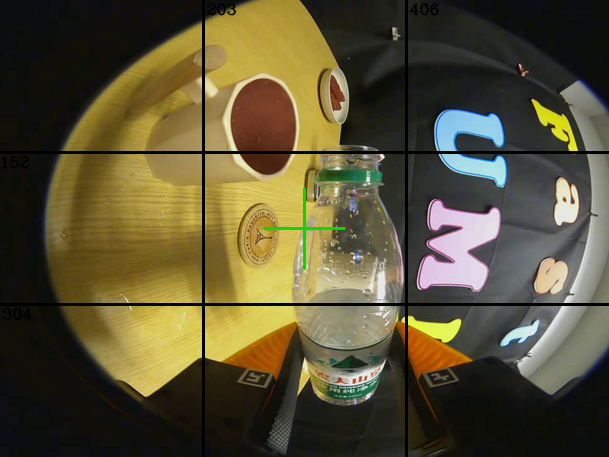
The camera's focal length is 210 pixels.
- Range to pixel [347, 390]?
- 95 mm or so.
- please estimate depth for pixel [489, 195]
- I'd say 472 mm.
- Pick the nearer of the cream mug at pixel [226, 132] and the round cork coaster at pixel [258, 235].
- I'd say the cream mug.
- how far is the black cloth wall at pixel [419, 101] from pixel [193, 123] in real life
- Approximately 779 mm.
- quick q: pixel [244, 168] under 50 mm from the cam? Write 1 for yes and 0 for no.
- 0
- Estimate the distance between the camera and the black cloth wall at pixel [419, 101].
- About 528 mm.
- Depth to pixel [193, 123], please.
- Roughly 89 mm from the viewpoint.
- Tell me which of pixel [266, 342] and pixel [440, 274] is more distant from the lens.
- Pixel [440, 274] is further.
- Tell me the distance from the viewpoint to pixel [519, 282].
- 440 mm from the camera.
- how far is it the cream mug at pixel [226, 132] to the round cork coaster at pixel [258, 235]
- It comes to 212 mm.
